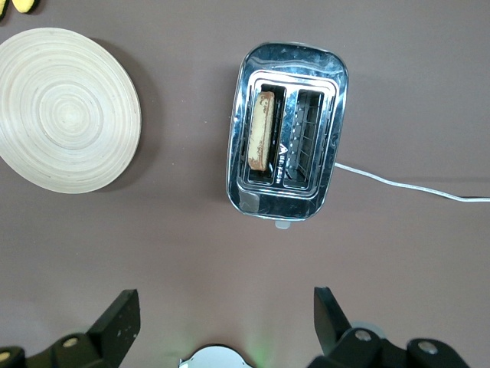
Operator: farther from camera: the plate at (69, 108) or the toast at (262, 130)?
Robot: the plate
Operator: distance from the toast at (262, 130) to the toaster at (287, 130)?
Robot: 5.3 cm
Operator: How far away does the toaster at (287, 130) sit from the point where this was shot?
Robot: 41.5 cm
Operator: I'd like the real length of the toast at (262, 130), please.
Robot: 10.1 cm
